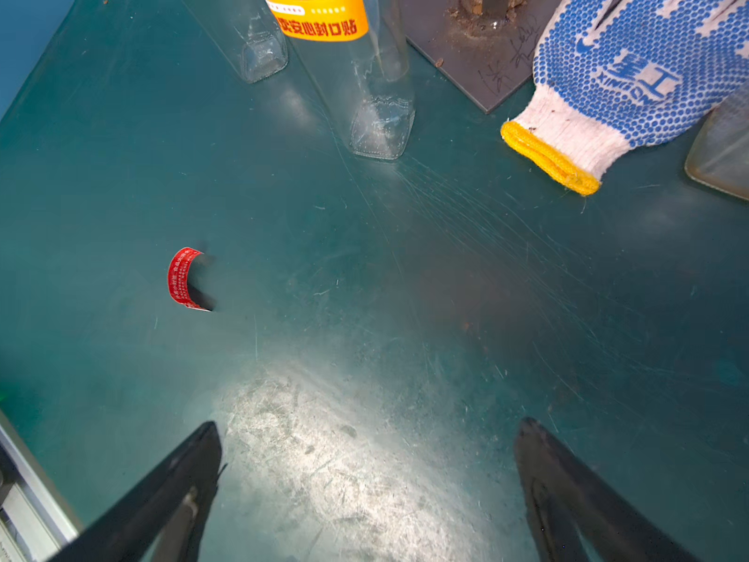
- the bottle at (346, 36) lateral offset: left: 1.0 cm
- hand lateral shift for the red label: left: 16.8 cm
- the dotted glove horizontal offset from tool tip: right: 19.5 cm
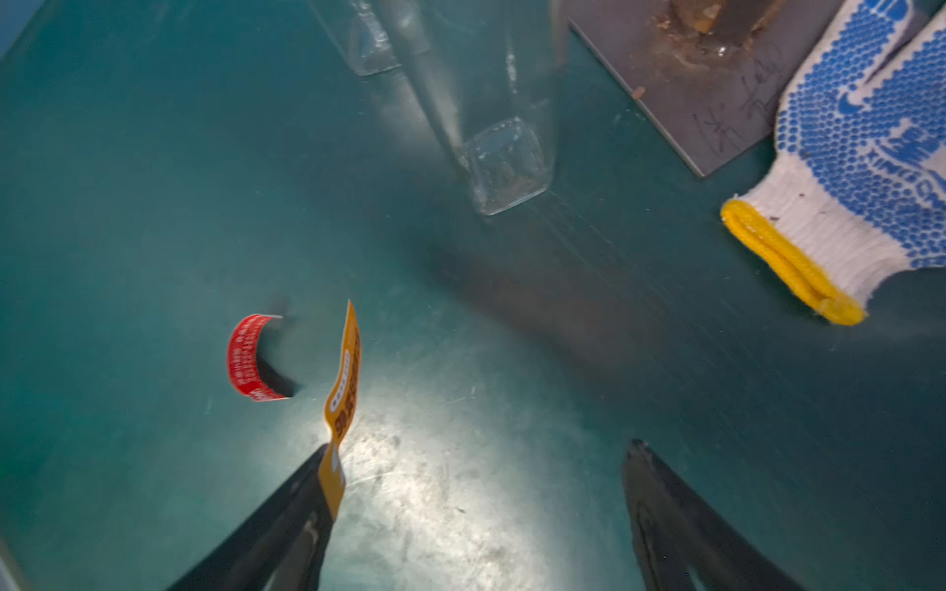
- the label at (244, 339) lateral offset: left: 15.0 cm
